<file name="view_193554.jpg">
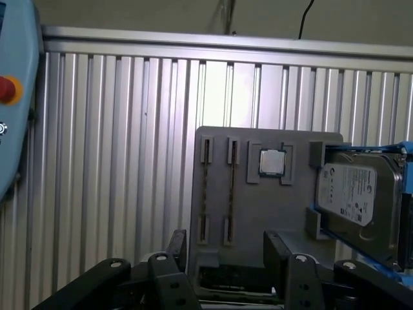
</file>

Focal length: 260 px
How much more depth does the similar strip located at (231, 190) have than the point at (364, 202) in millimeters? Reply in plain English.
Depth-wise, the similar strip located at (231, 190) exceeds the point at (364, 202) by 103 mm.

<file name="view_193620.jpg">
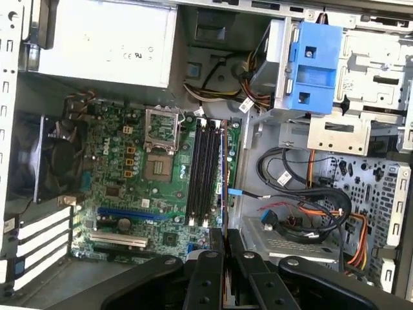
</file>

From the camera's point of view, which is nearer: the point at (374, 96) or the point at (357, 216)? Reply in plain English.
Of the point at (374, 96) and the point at (357, 216), nearest the camera position is the point at (374, 96).

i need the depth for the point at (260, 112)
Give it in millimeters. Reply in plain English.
The distance from the camera to the point at (260, 112) is 356 mm.

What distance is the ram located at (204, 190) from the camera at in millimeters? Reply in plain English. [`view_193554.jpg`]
From where the picture was taken, the ram located at (204, 190) is about 355 mm away.

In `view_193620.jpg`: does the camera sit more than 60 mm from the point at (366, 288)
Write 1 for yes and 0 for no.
1

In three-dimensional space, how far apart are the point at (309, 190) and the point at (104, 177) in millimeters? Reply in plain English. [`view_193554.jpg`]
The point at (104, 177) lies at a distance from the point at (309, 190) of about 291 mm.

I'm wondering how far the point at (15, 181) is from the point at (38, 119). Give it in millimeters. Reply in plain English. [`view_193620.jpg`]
A straight line from the point at (38, 119) to the point at (15, 181) would be 66 mm long.

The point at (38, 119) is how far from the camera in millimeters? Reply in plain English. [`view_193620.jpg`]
Seen from the camera, the point at (38, 119) lies at a depth of 264 mm.

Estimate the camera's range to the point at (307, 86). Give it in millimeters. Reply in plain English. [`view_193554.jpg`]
Relative to the camera, the point at (307, 86) sits at a depth of 358 mm.

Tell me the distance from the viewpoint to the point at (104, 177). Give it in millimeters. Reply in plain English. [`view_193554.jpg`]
The z-distance from the camera to the point at (104, 177) is 362 mm.

